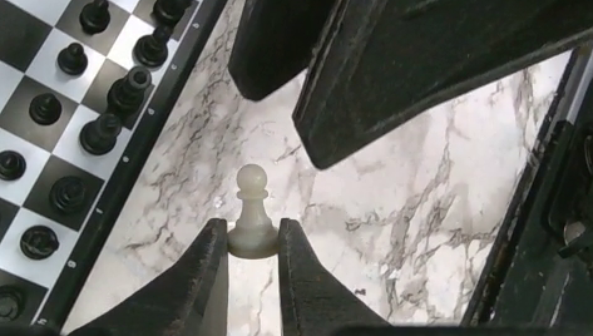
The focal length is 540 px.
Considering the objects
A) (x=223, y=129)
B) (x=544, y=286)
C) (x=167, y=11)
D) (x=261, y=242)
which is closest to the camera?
(x=261, y=242)

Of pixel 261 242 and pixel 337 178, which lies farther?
pixel 337 178

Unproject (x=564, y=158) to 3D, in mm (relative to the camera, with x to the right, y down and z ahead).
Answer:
(245, -9, 502)

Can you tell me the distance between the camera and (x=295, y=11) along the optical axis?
5.47 inches

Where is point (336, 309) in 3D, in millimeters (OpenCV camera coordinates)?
(6, 22, 85)

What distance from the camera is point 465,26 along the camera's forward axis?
0.12 m

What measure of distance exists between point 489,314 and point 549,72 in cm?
24.1

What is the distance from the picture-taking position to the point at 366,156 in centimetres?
40.6

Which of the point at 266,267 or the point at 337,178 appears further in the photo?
the point at 337,178

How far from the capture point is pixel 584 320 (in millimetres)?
491

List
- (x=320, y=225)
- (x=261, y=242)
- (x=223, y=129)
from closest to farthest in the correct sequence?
(x=261, y=242) < (x=223, y=129) < (x=320, y=225)

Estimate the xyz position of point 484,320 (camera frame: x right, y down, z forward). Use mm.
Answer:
(150, 121, 438)

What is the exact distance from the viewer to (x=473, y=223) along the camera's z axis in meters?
0.45

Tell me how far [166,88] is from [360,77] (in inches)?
9.05

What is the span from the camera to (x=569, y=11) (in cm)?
12.0

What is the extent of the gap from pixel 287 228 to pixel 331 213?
9.80 inches

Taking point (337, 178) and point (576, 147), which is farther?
point (576, 147)

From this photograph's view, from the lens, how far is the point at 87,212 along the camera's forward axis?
0.953 ft

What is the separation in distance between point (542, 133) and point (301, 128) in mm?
450

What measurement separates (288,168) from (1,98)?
180 mm

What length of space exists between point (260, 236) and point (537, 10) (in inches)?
3.37

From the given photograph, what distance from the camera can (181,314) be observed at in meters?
0.08

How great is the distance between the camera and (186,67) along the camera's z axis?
1.081 feet
